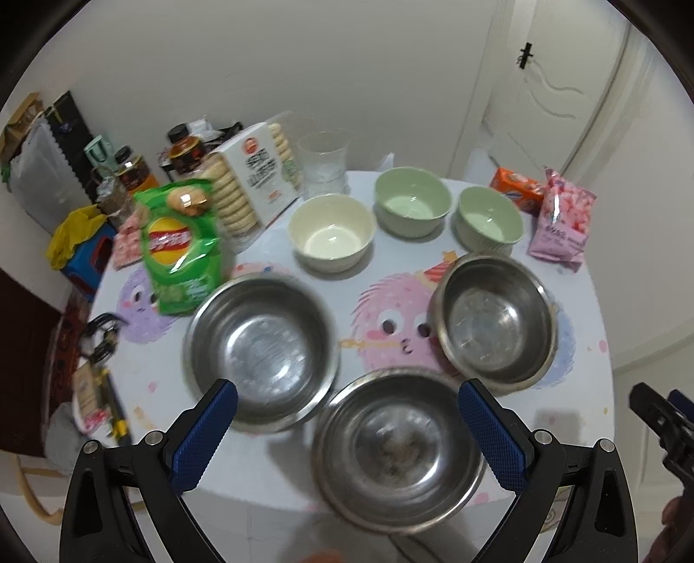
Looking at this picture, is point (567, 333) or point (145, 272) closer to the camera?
point (567, 333)

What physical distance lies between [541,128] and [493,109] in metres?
0.78

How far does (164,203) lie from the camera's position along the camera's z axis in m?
0.25

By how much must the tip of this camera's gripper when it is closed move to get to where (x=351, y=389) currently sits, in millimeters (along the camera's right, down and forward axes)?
(4, 50, 125)

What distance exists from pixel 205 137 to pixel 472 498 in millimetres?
1204

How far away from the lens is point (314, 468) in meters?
0.23

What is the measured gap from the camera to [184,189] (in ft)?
0.84

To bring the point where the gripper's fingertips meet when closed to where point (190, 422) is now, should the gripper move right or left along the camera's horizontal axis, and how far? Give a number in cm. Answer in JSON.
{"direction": "left", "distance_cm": 5.3}

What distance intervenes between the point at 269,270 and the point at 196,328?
0.454 ft

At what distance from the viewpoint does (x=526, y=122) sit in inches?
44.09

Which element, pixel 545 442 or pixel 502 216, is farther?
pixel 502 216

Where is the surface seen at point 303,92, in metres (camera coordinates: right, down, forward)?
(-0.163, -0.768, 0.731)

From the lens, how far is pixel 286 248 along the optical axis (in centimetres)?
39.2

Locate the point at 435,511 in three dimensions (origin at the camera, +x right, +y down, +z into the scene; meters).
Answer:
(0.092, 0.219, 0.209)

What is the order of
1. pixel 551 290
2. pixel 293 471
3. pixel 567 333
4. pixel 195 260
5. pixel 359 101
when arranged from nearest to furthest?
1. pixel 293 471
2. pixel 195 260
3. pixel 567 333
4. pixel 551 290
5. pixel 359 101

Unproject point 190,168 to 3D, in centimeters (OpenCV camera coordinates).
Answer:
(-26.2, -22.5, 34.4)

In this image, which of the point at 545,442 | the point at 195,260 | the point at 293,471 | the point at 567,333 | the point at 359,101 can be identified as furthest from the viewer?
the point at 359,101

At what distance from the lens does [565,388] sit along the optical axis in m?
0.29

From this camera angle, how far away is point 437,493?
23.6cm

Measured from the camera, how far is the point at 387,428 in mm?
287

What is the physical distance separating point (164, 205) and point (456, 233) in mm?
428

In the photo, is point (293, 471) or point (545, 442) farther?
point (293, 471)

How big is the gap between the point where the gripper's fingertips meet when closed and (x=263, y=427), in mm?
166

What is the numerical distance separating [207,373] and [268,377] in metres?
0.08

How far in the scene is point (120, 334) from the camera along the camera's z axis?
1.089ft

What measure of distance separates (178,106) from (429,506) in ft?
4.46

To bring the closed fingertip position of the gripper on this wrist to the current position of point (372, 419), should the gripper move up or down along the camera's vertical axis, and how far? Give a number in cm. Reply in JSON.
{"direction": "down", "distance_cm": 10.0}
